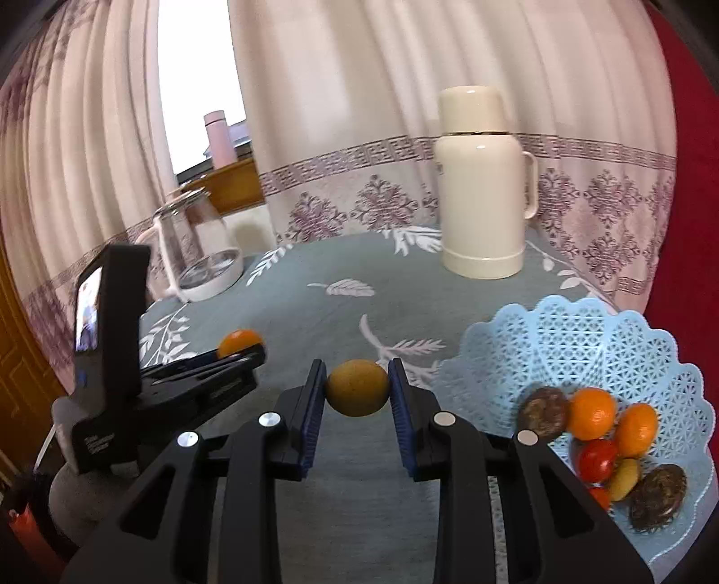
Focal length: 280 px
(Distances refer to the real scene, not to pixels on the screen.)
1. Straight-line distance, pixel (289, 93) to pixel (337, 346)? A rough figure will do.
I get 52 cm.
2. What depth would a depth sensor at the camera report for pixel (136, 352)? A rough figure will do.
10 cm, roughly.
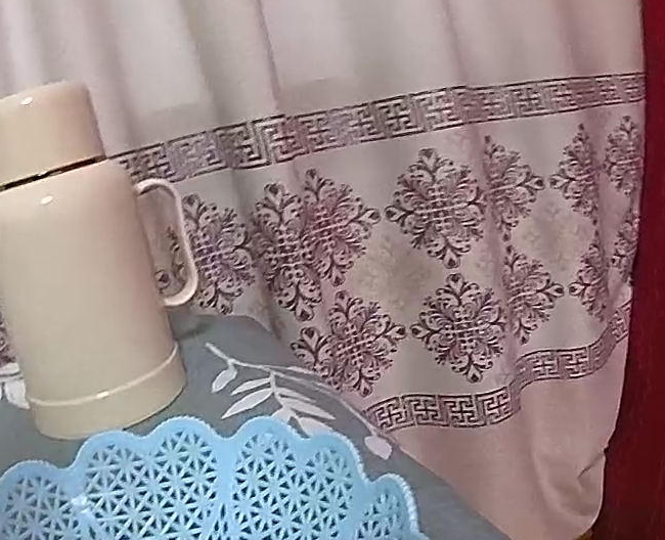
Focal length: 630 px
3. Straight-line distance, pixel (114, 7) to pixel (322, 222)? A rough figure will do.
I get 36 cm.
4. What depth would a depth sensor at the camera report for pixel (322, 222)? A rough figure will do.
77 cm, roughly.
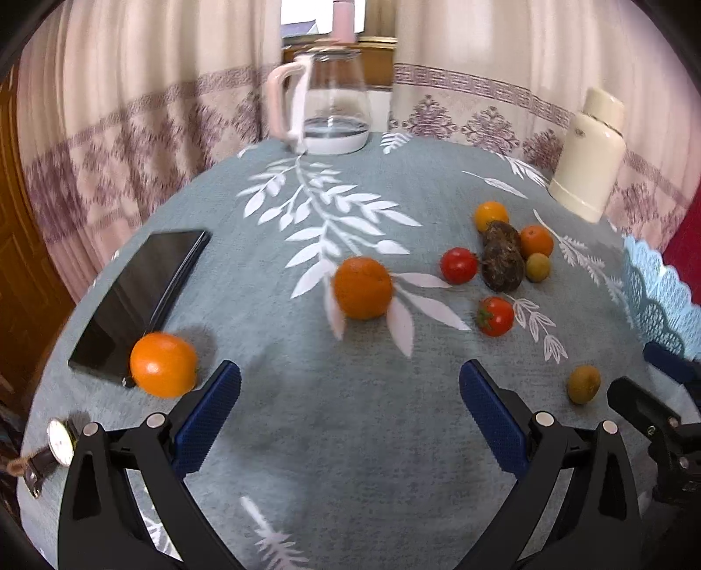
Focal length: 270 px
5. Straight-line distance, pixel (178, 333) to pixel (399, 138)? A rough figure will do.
I get 51 cm.
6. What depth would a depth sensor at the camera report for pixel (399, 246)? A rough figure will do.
23 cm, roughly.
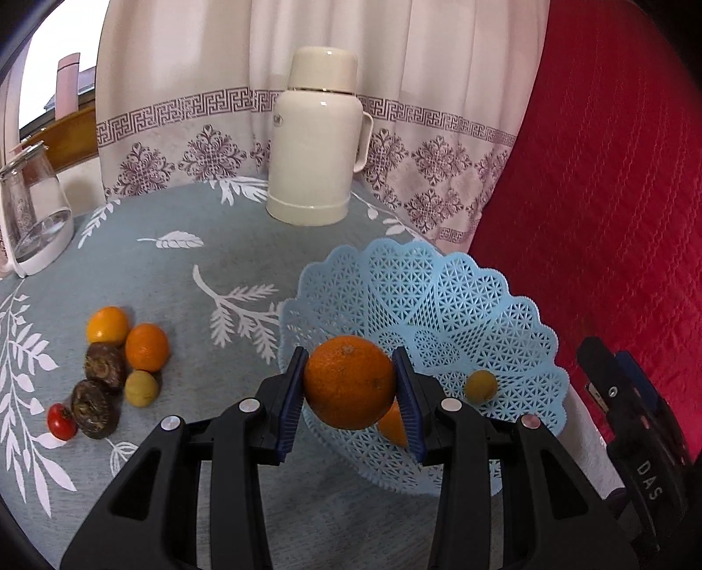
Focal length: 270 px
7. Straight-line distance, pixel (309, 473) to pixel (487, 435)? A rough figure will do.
I get 12 cm.
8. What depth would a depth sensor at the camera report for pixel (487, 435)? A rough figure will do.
6 cm, roughly.
